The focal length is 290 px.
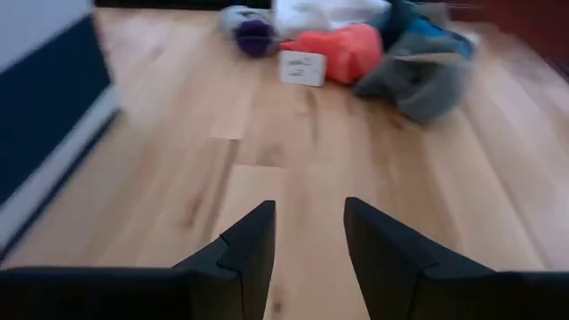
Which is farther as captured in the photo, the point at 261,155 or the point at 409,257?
the point at 261,155

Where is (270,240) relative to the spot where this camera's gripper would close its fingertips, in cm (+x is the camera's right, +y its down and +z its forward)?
(-1.5, 0.4, -2.4)

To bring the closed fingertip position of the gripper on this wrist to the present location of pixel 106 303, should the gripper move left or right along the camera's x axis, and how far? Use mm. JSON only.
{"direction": "left", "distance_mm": 32}

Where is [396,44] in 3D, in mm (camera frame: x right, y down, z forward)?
(104, -112, 272)

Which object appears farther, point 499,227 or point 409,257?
point 499,227

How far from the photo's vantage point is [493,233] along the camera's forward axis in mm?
205

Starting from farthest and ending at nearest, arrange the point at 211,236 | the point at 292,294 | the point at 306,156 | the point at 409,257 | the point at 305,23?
the point at 305,23 → the point at 306,156 → the point at 211,236 → the point at 292,294 → the point at 409,257

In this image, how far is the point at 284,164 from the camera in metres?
0.250

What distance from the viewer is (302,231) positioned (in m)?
0.207

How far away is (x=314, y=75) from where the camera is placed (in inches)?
12.87

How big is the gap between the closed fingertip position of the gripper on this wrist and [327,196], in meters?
0.121

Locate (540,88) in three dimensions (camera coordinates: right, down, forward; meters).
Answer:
(0.299, -0.088, 0.336)

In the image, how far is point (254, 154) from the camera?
0.260 m

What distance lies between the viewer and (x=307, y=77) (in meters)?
0.330

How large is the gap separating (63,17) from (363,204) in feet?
0.851

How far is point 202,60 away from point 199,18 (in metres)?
0.152

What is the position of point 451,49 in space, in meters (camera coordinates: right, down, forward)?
(0.157, -0.108, 0.272)

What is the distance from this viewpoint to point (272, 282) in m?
0.183

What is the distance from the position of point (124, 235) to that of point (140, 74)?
0.230 metres

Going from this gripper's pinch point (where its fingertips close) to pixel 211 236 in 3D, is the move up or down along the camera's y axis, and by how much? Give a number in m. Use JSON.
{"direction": "down", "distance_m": 0.034}

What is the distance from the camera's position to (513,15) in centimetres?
46.0

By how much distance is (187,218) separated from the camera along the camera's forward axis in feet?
0.703

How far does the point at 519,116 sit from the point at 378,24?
180 millimetres

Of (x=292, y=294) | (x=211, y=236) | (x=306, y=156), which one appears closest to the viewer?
(x=292, y=294)

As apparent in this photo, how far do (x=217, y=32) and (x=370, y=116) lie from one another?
28.2 centimetres

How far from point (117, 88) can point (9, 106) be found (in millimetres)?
161

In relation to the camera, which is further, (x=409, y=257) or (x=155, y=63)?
(x=155, y=63)
